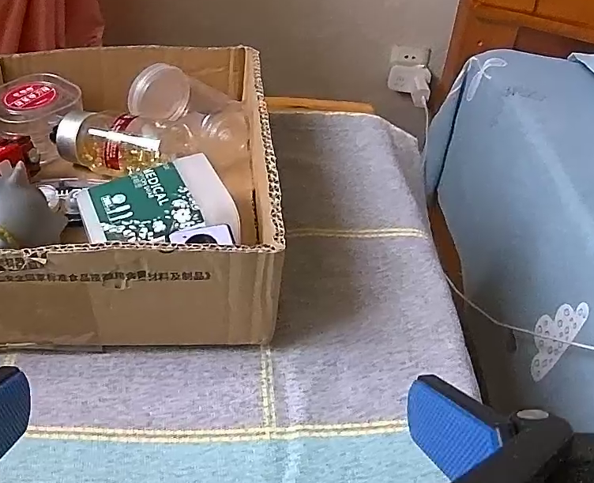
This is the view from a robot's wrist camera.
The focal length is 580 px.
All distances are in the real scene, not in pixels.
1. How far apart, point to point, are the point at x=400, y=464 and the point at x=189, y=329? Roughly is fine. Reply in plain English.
Straight-line distance, the point at x=400, y=464 to the point at x=189, y=329: 5 in.
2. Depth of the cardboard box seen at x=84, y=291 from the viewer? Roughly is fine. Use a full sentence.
The estimated depth of the cardboard box seen at x=84, y=291 from the camera is 11 in.
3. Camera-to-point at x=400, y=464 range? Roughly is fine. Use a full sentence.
The point at x=400, y=464 lies at roughly 11 in from the camera.
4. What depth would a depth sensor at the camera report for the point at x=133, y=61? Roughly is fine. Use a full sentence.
The depth at the point at x=133, y=61 is 17 in.
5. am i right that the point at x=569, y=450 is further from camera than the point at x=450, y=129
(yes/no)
No.
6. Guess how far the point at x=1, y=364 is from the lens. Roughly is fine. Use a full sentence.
By my estimate, the point at x=1, y=364 is 12 in from the camera.
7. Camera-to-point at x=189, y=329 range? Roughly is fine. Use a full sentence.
The distance from the camera to the point at x=189, y=329 comes out to 12 in.
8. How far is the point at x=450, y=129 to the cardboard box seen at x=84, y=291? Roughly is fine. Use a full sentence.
Taking depth into account, the point at x=450, y=129 and the cardboard box seen at x=84, y=291 are 35 in apart.
